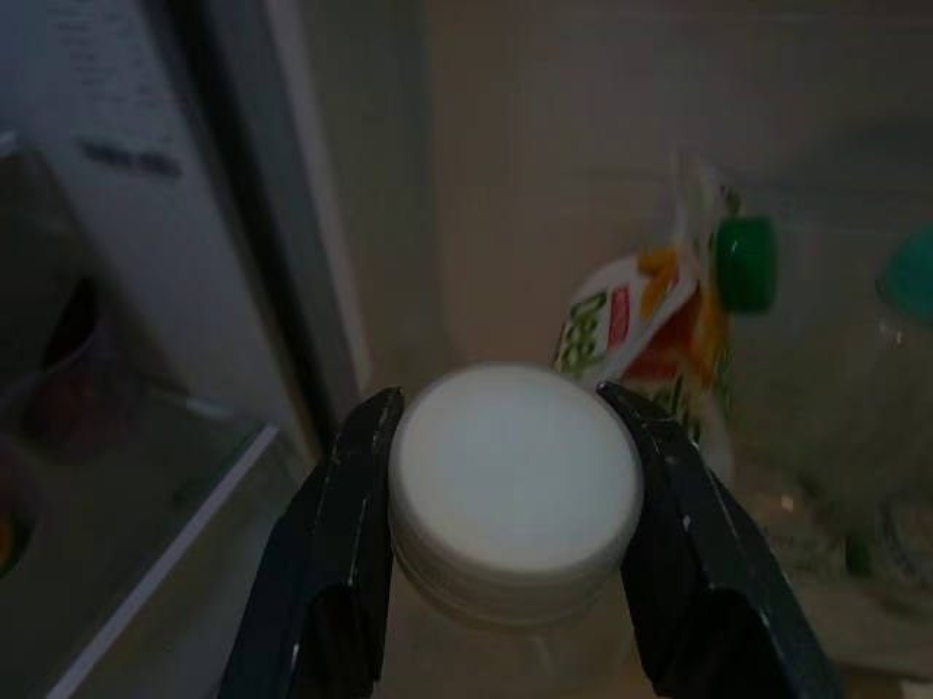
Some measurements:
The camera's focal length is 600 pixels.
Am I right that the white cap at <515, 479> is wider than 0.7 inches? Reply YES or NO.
YES
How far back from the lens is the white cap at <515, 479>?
Its depth is about 80 millimetres.
